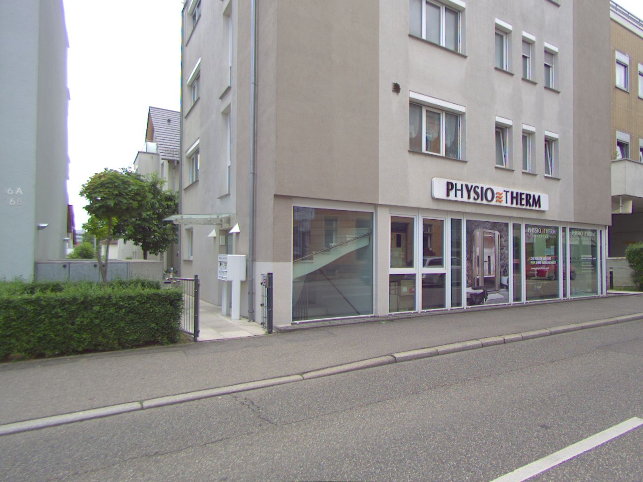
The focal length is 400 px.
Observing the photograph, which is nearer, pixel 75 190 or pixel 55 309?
pixel 55 309

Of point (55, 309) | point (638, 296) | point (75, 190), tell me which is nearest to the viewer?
point (55, 309)

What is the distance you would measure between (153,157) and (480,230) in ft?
75.0

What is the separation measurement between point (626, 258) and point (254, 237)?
1574 centimetres

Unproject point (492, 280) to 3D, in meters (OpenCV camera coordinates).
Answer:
(5.02, 1.11, 11.47)

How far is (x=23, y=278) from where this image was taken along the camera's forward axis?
873 centimetres

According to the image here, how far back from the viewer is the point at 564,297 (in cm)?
1207

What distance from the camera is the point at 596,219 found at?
554 inches

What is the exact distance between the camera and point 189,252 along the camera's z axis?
15671 millimetres

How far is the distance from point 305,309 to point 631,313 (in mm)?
8461

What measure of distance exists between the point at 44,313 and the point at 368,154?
21.9 feet

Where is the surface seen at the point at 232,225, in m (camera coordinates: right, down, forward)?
(-2.17, -0.36, 9.76)

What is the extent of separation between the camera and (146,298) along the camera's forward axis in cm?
635

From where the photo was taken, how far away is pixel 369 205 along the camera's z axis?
30.2 ft

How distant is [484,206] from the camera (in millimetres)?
11024

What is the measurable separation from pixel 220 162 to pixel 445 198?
6.28 meters

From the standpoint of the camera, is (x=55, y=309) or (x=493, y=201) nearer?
(x=55, y=309)

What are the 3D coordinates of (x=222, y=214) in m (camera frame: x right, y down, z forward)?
(-2.63, -0.68, 10.56)

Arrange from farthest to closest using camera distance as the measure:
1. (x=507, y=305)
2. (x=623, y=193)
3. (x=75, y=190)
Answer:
(x=623, y=193)
(x=507, y=305)
(x=75, y=190)

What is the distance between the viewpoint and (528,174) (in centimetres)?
1209

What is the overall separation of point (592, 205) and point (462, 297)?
729 centimetres

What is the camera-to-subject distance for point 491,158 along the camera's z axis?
1118cm

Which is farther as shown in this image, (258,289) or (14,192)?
(14,192)
